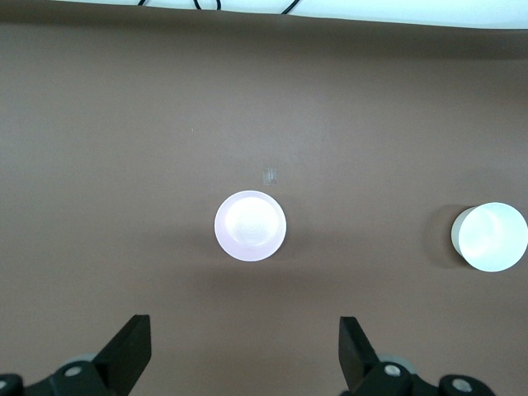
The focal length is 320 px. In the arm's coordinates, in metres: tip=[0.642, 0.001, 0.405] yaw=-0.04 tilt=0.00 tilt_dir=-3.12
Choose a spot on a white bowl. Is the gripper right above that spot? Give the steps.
White bowl: pixel (250, 220)
Where the gripper would land: (262, 215)
Gap right in the image ≈ -0.022 m
Gap up in the image ≈ -0.009 m
Image right, in the arm's axes = (cos(yaw), sin(yaw)) = (cos(-0.04), sin(-0.04)) = (0.999, -0.040)
Image up, in the arm's axes = (-sin(yaw), cos(yaw)) = (0.040, 0.999)
Move = gap right × image right + gap up × image up = -0.022 × (0.999, -0.040) + (-0.009) × (0.040, 0.999) = (-0.022, -0.008) m
Target = tip + move = (0.642, 0.001) + (-0.022, -0.008) = (0.620, -0.007) m
Length of the move = √((-0.022)² + (-0.008)²) = 0.023 m
Lined up (within 0.02 m)? 0.023 ≥ 0.02, so no
